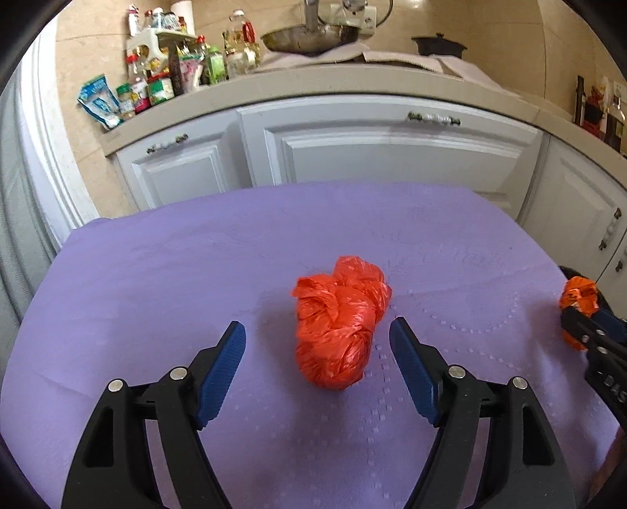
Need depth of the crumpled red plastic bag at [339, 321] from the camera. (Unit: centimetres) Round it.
Roughly 12 centimetres from the viewpoint.
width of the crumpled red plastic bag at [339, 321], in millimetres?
Somewhere near 43 millimetres.
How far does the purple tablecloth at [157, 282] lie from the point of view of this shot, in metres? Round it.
It's 0.20 metres away.
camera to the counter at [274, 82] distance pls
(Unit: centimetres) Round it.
36 centimetres.
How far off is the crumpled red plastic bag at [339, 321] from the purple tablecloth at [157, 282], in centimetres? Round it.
My estimate is 19 centimetres.
